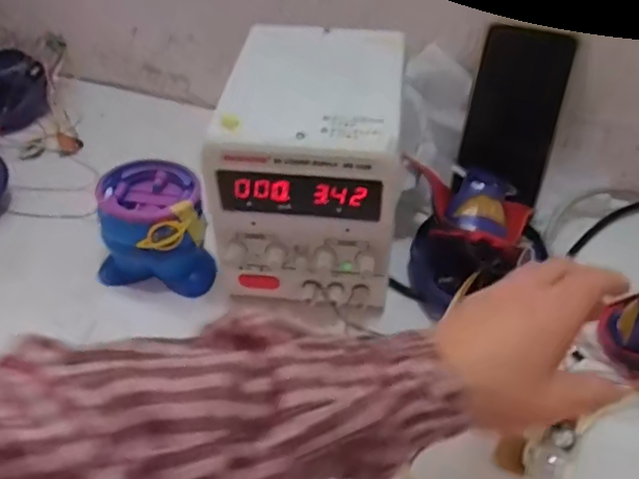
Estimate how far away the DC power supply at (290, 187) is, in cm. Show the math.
Edge pixels: (302, 26), (302, 301)
Actual size ≈ 21.6 cm
Size in pixels = 301 - 26 = 275 px
Focal length ≈ 630 px
Depth = focal length · actual size / size in pixels = 630 · 21.6 / 275 = 49.5 cm
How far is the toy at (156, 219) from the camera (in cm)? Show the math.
Edge pixels: (171, 161), (172, 290)
Actual size ≈ 10.4 cm
Size in pixels = √((172 - 171)² + (290 - 161)²) = 129 px
Depth = focal length · actual size / size in pixels = 630 · 10.4 / 129 = 50.8 cm
